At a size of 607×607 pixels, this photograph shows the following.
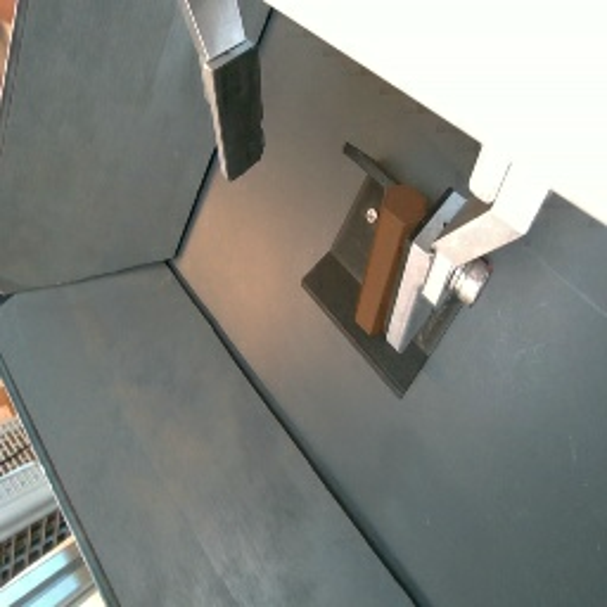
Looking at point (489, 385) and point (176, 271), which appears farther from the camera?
point (176, 271)

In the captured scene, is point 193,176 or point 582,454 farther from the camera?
point 193,176

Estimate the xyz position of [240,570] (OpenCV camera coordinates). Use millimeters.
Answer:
(-54, 193, 354)

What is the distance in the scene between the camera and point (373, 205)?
1.113 feet

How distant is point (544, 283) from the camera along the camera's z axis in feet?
0.934

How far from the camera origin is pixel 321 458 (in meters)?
0.395

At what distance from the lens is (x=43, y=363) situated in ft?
1.413

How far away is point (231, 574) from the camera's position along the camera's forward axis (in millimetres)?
352

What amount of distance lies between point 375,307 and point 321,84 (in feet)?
0.588

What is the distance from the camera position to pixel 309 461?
0.403 m

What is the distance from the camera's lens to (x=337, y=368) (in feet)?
1.240

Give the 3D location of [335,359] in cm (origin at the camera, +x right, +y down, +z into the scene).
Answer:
(4.0, 4.3, 37.8)

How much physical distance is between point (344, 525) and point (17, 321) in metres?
0.428

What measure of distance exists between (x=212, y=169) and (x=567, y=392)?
386 millimetres

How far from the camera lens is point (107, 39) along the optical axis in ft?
1.217

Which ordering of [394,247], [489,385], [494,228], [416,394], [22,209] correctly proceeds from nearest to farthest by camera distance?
[494,228], [394,247], [489,385], [416,394], [22,209]

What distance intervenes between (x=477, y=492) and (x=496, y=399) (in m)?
0.065

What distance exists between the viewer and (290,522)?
0.369 m

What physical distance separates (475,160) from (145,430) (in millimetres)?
380

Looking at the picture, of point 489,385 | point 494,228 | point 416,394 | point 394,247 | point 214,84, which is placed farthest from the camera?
point 416,394

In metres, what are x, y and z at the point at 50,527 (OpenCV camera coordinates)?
(-0.811, 0.555, 1.209)

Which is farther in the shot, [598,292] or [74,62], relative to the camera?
[74,62]

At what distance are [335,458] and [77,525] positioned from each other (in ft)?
0.885
